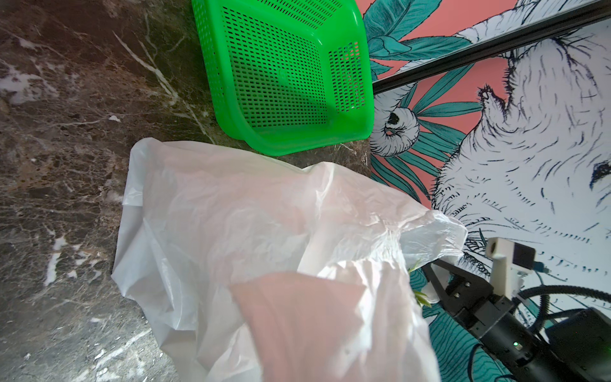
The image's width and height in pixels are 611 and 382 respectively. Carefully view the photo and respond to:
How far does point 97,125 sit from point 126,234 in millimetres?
108

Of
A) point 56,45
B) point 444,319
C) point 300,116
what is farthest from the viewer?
point 444,319

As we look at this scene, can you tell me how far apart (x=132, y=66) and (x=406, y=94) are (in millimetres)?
747

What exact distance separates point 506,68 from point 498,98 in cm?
7.4

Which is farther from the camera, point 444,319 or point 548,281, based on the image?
point 444,319

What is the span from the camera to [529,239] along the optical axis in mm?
514

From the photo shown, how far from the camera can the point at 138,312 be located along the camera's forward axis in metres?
0.237

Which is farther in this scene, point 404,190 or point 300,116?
point 404,190

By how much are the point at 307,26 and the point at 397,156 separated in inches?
18.75

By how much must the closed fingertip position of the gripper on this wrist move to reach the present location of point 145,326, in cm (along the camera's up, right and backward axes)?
(-9.8, -17.3, -14.5)

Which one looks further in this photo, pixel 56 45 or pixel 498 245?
pixel 498 245

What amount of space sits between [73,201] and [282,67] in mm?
359

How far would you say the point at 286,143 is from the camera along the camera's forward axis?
0.922 feet

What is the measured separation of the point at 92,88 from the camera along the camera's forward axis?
0.216 metres

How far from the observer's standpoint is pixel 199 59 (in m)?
0.298

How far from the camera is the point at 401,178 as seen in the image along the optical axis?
72.0 cm

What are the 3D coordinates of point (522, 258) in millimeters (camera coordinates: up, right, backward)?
(-99, 320, -307)

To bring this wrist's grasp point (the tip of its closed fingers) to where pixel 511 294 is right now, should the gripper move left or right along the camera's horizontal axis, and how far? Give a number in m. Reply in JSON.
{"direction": "right", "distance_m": 0.289}

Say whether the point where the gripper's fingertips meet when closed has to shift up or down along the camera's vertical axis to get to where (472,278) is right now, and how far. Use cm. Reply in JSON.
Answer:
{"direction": "down", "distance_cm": 7.7}

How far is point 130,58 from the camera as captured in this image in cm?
24.1

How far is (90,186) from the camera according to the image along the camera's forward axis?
21.2cm

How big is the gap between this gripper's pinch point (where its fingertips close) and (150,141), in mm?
236

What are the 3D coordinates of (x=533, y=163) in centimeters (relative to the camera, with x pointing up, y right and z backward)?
(4.8, 56.5, -51.7)

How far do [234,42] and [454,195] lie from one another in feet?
2.172

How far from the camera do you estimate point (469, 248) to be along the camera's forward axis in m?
0.590

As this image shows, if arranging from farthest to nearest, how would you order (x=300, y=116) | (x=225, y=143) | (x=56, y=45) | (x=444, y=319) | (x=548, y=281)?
(x=444, y=319) → (x=548, y=281) → (x=300, y=116) → (x=225, y=143) → (x=56, y=45)

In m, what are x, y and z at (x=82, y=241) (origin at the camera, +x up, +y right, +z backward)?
(-0.051, -0.211, -0.207)
